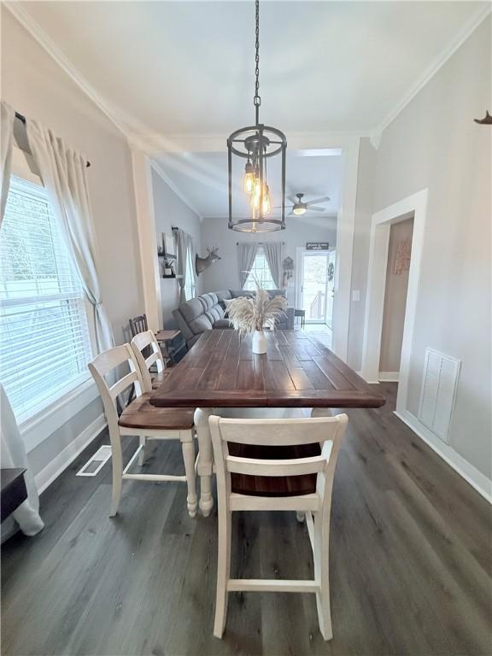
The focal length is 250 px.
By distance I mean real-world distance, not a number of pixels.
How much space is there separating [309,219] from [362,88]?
486 centimetres

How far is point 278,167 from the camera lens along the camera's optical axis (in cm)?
387

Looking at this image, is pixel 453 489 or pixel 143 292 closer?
pixel 453 489

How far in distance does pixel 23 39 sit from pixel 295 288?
643 cm

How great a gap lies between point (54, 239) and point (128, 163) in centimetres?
161

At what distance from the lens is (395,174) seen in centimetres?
249

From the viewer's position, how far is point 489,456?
1.57 meters

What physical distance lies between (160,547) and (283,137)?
2.31m

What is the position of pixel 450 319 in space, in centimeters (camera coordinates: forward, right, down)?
(187, 151, -6)

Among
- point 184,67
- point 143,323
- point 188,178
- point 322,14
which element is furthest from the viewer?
point 188,178

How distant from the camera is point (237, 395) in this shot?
1.19 metres

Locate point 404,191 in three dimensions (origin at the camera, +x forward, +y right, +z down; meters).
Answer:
(2.37, 1.47, -1.27)

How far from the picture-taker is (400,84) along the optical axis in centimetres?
215

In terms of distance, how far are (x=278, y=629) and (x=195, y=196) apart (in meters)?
5.88

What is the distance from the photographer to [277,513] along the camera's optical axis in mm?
1496

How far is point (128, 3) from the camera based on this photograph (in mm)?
1500

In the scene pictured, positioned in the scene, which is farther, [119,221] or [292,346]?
[119,221]

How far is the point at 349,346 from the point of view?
324 cm

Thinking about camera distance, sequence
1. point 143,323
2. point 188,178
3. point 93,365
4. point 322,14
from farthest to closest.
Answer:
point 188,178 > point 143,323 > point 322,14 > point 93,365

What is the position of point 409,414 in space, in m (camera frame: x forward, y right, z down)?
(2.36, 1.52, 0.80)

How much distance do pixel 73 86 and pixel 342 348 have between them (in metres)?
3.59

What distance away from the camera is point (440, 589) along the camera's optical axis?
3.70 ft

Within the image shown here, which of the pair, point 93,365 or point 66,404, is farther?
point 66,404
